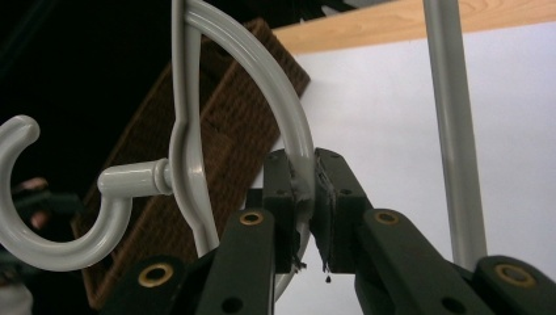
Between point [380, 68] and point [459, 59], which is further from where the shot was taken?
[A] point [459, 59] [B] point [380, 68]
B
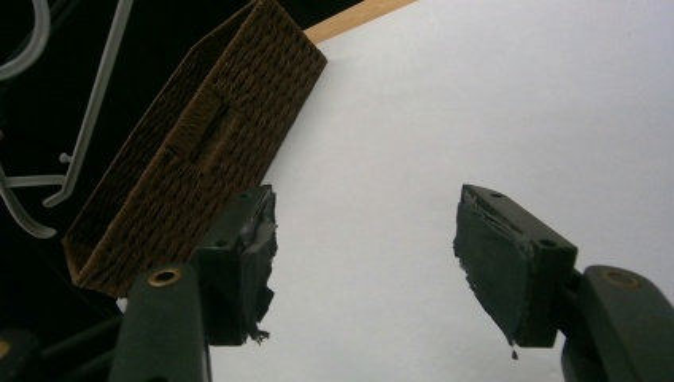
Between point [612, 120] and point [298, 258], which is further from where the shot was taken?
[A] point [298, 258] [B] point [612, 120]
A
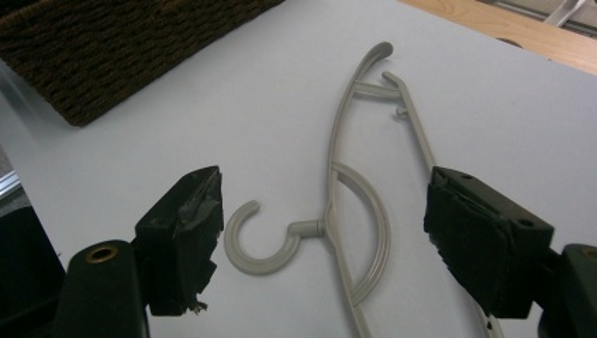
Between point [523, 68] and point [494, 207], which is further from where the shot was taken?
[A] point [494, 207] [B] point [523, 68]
B
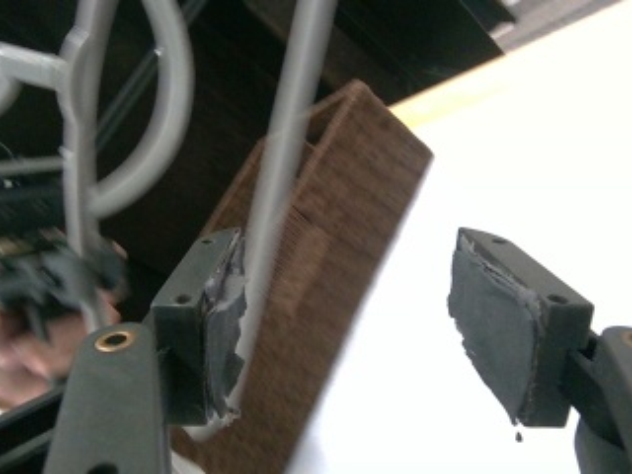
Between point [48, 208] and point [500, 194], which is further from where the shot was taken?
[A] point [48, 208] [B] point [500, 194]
B
